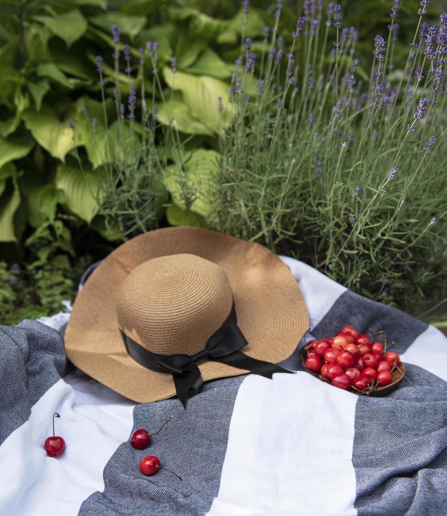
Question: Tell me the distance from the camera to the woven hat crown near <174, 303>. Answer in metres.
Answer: approximately 1.26 m

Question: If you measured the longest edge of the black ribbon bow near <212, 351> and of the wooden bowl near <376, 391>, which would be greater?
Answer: the black ribbon bow

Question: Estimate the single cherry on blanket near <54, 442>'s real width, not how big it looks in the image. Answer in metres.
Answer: approximately 0.03 m

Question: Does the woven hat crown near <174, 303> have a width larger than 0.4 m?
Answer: no

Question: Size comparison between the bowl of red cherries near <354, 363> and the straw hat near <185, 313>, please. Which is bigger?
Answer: the straw hat

